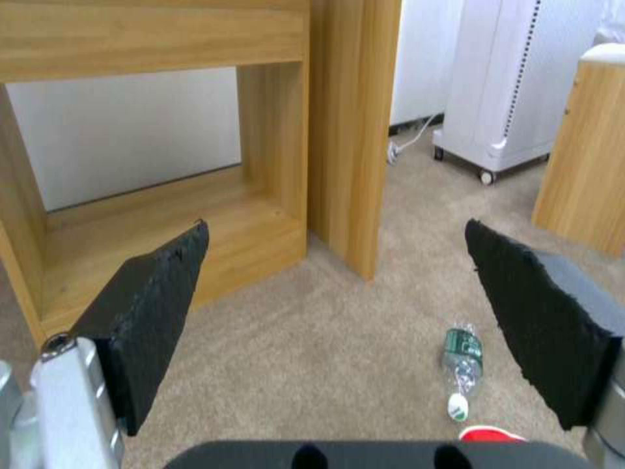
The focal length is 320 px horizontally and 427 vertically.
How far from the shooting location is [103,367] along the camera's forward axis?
0.222ft

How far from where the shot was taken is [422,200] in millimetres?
1132

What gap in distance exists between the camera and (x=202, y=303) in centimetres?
72.3

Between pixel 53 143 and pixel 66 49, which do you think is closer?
pixel 66 49

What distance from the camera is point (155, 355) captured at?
8.2 cm

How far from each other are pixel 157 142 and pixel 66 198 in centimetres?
28.8

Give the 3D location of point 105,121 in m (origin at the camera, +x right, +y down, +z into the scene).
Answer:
(-0.617, -0.246, 0.927)

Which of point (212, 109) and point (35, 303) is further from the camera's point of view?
point (212, 109)

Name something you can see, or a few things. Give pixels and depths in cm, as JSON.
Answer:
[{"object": "green-label bottle", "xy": [463, 361], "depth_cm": 56.3}]

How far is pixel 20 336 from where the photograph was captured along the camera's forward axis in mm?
662

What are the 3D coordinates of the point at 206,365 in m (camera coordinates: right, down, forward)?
(-0.208, 0.193, 0.609)

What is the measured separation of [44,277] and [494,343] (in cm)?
92.7

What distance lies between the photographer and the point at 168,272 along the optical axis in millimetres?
89

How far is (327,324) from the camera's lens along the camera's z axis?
0.68 m

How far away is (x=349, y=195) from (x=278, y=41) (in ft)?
0.99

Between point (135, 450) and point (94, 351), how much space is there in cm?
54.9

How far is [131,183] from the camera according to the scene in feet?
3.35

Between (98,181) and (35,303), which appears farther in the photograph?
(98,181)
